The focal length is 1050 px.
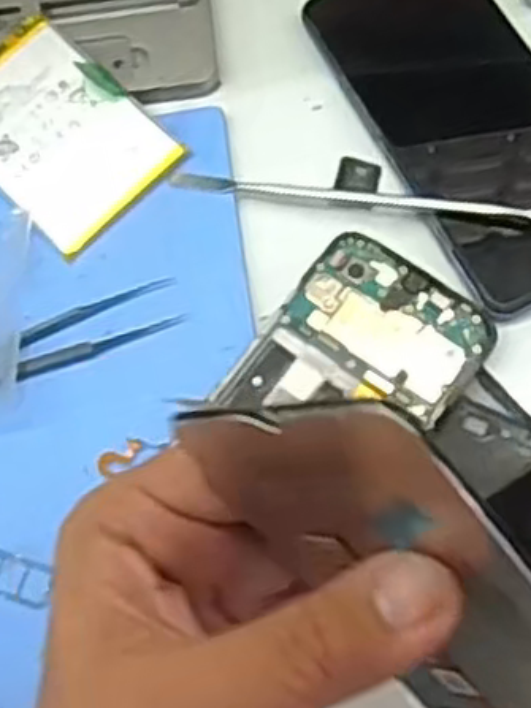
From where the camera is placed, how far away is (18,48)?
433 millimetres

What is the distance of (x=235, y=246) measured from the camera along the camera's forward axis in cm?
41.1

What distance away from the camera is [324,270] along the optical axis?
39.4 cm

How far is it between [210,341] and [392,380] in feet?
0.233

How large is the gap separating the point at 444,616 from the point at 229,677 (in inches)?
1.72

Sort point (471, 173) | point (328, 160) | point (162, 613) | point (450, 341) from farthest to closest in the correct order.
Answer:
1. point (471, 173)
2. point (328, 160)
3. point (450, 341)
4. point (162, 613)

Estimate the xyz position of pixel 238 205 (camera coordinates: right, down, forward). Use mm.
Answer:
(-11, -59, 417)

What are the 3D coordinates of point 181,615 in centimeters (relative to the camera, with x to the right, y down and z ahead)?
(-1.8, 5.6, 23.6)

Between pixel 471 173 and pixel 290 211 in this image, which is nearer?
pixel 290 211

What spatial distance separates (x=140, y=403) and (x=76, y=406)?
0.024m

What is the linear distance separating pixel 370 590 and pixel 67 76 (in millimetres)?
283

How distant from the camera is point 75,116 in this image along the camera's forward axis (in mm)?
421

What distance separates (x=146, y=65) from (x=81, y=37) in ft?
0.099

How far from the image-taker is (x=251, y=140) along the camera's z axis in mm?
426

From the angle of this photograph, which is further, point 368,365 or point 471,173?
point 471,173

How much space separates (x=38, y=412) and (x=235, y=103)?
149 mm

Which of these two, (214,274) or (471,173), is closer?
(214,274)

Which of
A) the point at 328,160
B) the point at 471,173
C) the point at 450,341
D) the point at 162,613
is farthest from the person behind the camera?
the point at 471,173

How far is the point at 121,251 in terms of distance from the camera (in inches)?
16.22

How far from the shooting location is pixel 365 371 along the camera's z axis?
38.1 cm

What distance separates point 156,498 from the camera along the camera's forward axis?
24.8 centimetres

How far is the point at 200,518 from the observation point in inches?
9.74

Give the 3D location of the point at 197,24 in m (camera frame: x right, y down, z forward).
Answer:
(-0.029, -0.140, 0.439)
